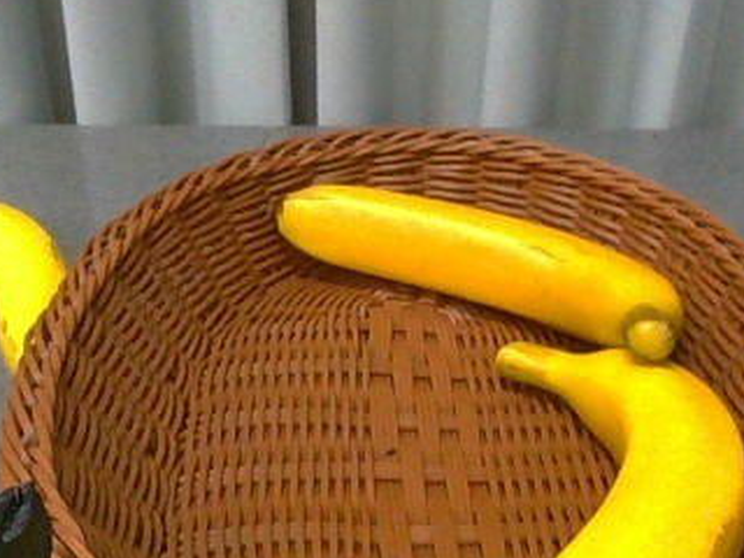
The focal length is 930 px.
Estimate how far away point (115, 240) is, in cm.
35.2
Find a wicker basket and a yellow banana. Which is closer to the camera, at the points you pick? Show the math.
Wicker basket: at (280, 452), depth ≈ 32.5 cm
Yellow banana: at (517, 266), depth ≈ 37.3 cm
Compare the depths: 32.5 < 37.3
Answer: wicker basket
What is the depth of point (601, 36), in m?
0.630
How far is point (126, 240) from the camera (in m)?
0.354
